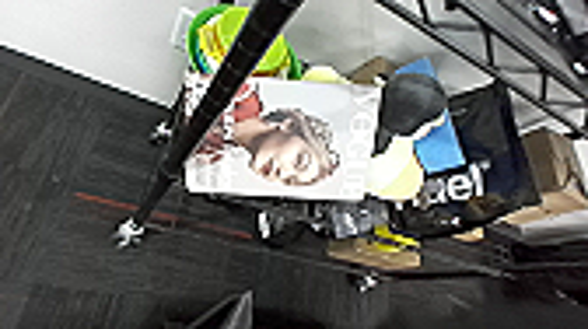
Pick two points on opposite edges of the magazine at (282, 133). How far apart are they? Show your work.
Real span ≈ 15.9 cm
Opposite edges: (278, 193), (287, 82)
Span in the image = sqrt((287 - 278)^2 + (193 - 82)^2) = 111 px
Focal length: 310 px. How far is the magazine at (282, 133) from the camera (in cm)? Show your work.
Depth = focal length * real span / span in the image = 310 * 15.9 / 111 = 44.4 cm
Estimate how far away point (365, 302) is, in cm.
130.3
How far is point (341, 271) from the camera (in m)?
1.289
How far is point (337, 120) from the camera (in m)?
0.429
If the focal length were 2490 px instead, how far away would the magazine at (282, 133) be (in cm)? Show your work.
Depth = focal length * real span / span in the image = 2490 * 15.9 / 111 = 356.7 cm
